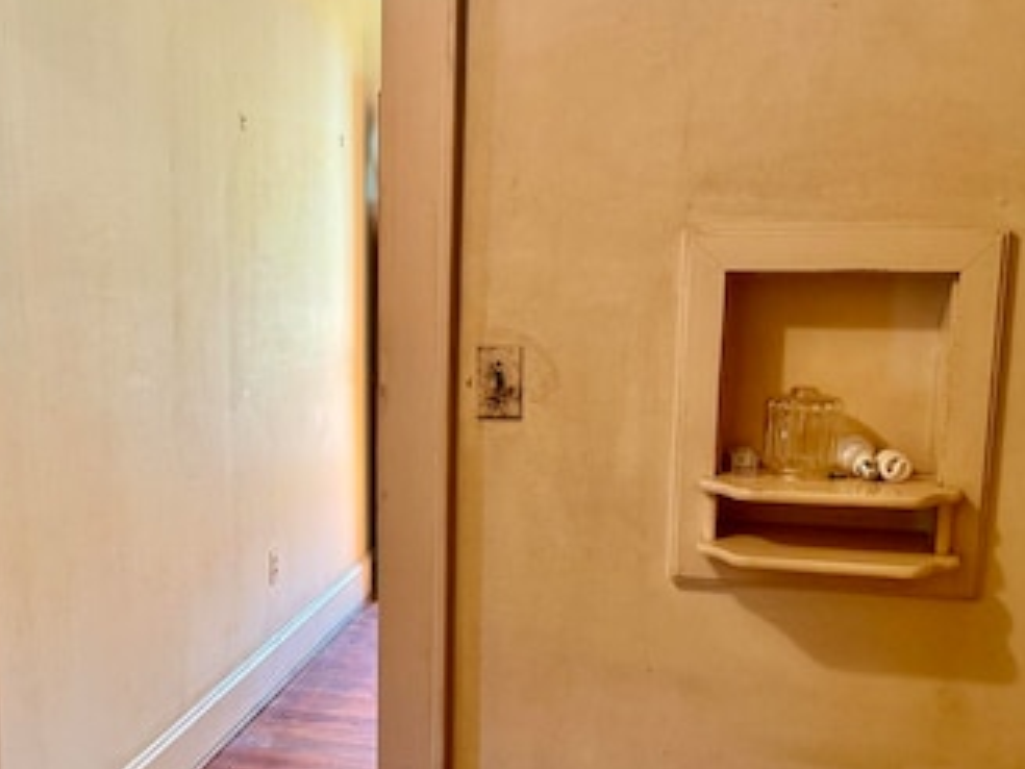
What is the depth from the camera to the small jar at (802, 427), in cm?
187.1
